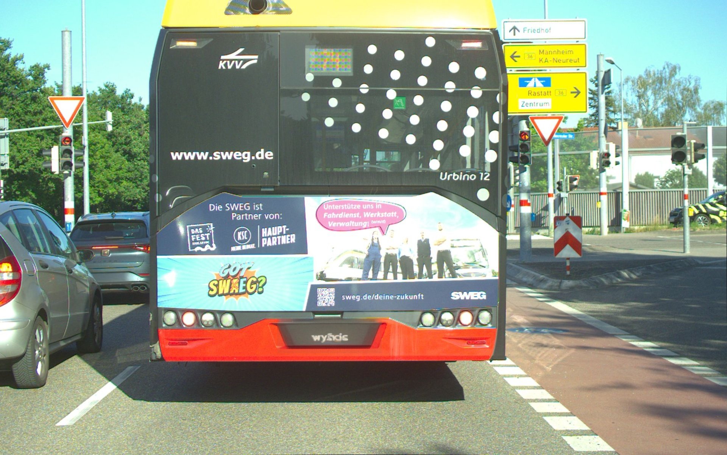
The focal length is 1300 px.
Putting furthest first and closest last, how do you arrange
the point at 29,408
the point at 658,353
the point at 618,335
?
the point at 618,335
the point at 658,353
the point at 29,408

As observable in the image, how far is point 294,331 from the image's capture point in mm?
9107

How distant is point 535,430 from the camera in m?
8.85

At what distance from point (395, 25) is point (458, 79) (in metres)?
0.57

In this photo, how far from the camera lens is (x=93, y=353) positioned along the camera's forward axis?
13.4m

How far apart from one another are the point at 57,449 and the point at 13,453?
0.91ft

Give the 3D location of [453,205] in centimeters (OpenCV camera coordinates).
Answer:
(65, -12, 912)

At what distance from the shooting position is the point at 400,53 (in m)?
8.97

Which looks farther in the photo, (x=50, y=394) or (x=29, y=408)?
(x=50, y=394)

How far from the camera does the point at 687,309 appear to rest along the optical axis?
18.8 meters

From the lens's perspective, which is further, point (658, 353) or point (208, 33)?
point (658, 353)

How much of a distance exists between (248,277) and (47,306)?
217 cm

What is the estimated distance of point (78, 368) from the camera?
12263mm

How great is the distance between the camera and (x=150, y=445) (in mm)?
8293

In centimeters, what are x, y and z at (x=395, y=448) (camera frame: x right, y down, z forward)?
(21, 141, 814)

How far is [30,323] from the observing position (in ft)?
34.1

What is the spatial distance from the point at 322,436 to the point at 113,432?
4.59 ft

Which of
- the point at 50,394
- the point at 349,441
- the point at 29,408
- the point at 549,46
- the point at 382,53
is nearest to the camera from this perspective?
the point at 349,441

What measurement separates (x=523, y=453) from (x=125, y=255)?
12.1 metres

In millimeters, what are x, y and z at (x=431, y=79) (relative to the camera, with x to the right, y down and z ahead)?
(493, -996, 9062)

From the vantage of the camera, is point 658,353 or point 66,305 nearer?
point 66,305

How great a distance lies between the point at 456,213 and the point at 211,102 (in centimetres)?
188

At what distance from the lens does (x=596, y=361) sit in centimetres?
1262
